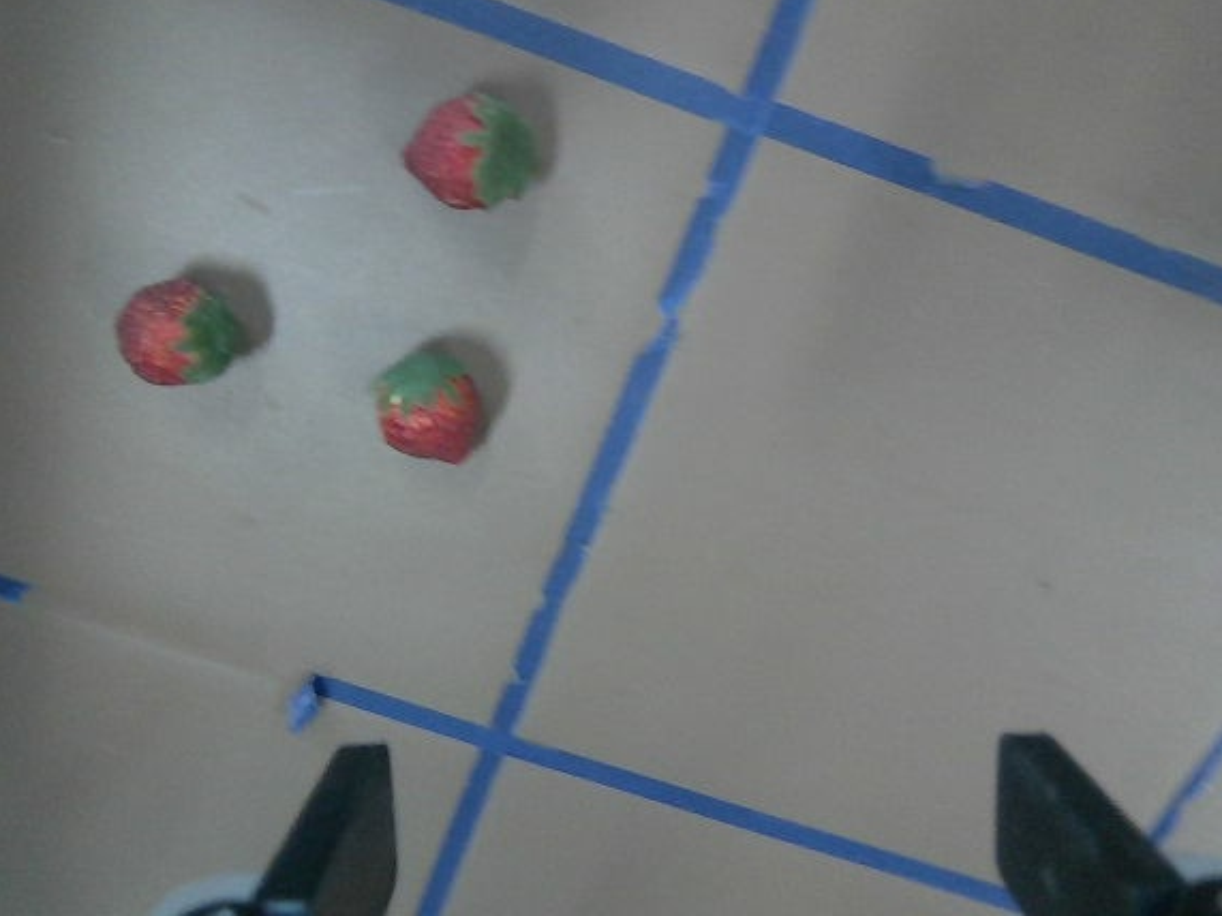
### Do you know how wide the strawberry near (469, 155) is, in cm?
3.1

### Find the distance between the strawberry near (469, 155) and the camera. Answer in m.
0.257

